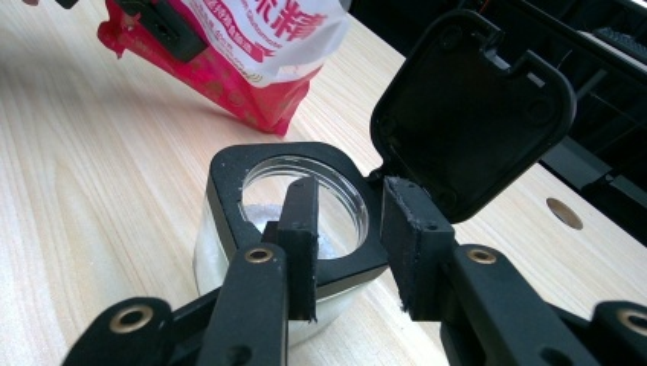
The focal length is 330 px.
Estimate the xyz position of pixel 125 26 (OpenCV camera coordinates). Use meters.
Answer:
(-0.134, -0.106, 0.223)

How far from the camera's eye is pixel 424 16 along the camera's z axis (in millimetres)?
1466

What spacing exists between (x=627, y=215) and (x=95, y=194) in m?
1.275

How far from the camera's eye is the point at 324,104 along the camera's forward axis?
370 millimetres

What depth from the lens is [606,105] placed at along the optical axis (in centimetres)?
142.8

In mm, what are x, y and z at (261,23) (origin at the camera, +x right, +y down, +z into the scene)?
(-36, -93, 193)

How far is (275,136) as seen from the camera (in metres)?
0.299

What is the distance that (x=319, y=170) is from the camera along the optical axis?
167mm

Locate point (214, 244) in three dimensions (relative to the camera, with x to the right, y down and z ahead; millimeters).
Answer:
(-45, 26, 138)

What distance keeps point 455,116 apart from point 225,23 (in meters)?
0.147

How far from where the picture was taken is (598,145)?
1502 millimetres

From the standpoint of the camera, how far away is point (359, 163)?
12.52 inches

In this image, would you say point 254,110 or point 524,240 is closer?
point 254,110

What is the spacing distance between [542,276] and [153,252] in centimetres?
32.5

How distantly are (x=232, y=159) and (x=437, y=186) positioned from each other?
90 millimetres

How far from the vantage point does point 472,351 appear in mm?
64

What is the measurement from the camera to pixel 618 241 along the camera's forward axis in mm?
410

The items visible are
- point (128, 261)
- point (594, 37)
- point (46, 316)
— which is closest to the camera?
point (46, 316)

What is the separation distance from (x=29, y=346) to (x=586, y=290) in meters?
0.418

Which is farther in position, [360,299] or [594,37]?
[594,37]

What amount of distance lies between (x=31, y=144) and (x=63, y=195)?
0.156 feet

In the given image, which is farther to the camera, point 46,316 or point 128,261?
point 128,261

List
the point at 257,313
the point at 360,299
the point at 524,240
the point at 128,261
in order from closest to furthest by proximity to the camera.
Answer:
the point at 257,313
the point at 128,261
the point at 360,299
the point at 524,240
